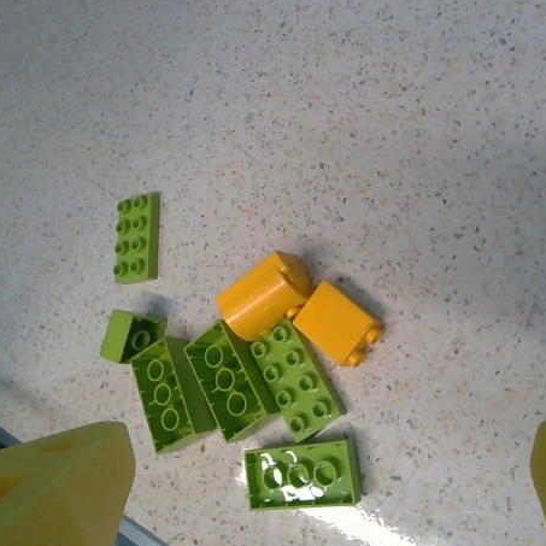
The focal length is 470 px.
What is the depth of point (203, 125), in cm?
34.7
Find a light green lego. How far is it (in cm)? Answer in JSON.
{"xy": [178, 415], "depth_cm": 28.0}
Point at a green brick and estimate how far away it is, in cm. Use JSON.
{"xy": [238, 394], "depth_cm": 27.0}
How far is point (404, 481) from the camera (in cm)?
24.0
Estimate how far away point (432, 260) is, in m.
0.26
